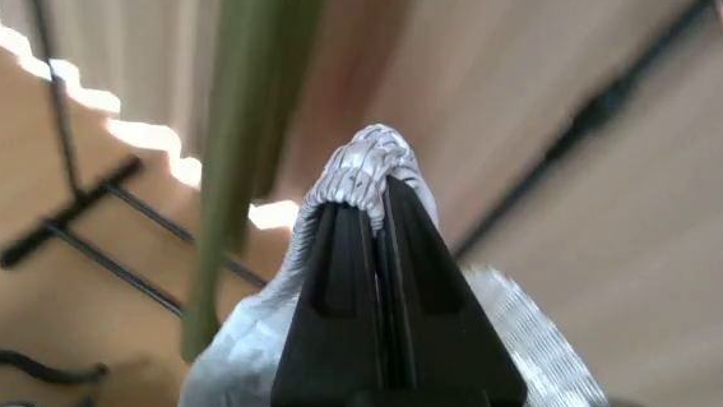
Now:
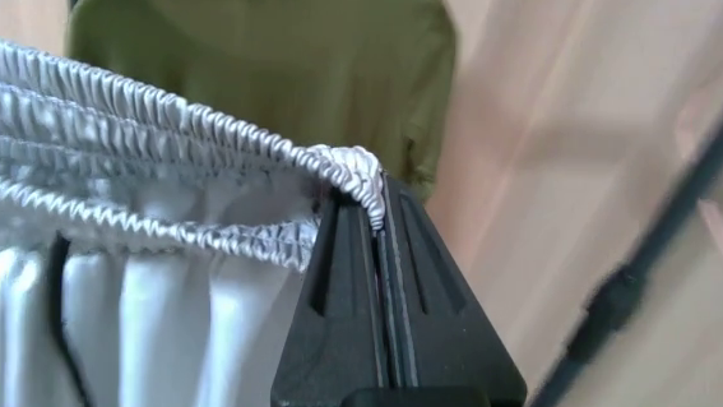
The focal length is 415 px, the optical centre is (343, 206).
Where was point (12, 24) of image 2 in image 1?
out of view
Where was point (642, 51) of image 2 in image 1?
out of view
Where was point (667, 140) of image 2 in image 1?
out of view
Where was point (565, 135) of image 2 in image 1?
out of view
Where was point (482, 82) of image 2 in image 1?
out of view
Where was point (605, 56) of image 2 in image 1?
out of view
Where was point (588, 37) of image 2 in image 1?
out of view
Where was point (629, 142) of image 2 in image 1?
out of view
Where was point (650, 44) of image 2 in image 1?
out of view
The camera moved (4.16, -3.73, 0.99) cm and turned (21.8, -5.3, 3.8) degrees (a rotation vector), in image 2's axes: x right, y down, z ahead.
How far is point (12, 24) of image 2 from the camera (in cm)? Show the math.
Same point in image 1: out of view, so can't triangulate
Depth ~ 80.8 cm
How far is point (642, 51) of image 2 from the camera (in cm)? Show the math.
Same point in image 1: out of view, so can't triangulate
Depth ~ 44.3 cm
